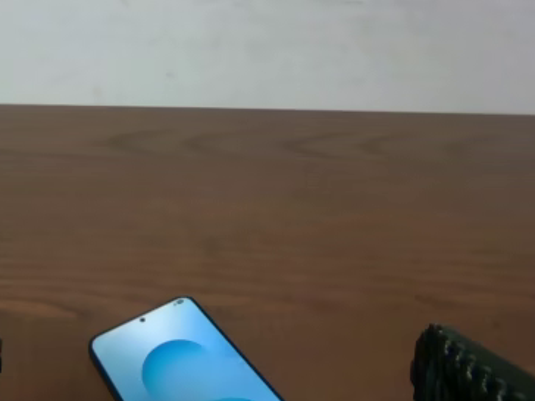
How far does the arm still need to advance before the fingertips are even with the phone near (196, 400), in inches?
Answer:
4.4 inches more.
